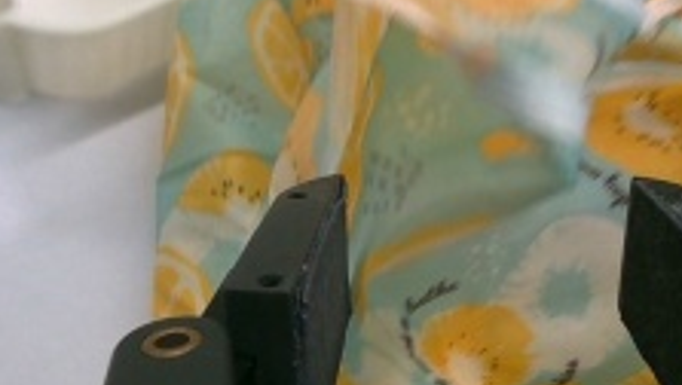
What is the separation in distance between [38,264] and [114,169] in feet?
0.132

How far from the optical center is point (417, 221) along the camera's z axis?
0.448 ft

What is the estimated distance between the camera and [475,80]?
0.432 ft

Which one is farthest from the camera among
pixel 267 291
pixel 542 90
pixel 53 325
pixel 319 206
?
pixel 53 325

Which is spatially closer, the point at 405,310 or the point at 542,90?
the point at 542,90

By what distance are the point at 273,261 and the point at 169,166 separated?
13.7 cm

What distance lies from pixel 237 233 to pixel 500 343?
0.084 metres

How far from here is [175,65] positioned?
224 mm

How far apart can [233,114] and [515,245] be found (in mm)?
108

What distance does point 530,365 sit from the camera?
15.5 cm

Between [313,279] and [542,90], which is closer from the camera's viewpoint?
[313,279]

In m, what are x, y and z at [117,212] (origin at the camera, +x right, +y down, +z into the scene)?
(-0.071, 0.007, 0.225)

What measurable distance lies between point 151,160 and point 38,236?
4.4cm

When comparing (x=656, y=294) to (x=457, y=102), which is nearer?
(x=656, y=294)

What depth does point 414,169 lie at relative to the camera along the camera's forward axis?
0.450 feet

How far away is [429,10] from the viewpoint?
0.435ft

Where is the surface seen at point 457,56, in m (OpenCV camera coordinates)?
(0.023, -0.027, 0.132)

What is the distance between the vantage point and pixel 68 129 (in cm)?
23.7

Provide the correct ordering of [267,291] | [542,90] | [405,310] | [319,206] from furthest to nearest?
[405,310] > [542,90] > [319,206] > [267,291]

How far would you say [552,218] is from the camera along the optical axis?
0.138 metres

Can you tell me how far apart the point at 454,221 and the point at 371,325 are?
3.3 cm

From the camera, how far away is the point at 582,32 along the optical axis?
0.133 m

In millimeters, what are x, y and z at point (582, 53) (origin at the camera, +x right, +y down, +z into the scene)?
(50, -29, 133)
